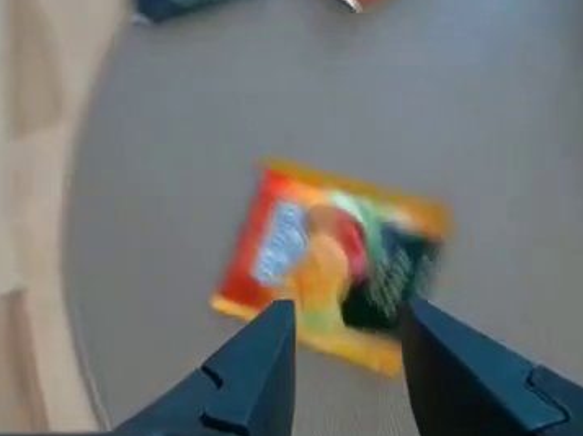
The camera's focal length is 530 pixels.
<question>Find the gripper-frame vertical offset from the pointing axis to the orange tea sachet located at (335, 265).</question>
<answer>down by 0.027 metres</answer>
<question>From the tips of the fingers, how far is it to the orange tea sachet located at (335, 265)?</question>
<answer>0.092 metres</answer>
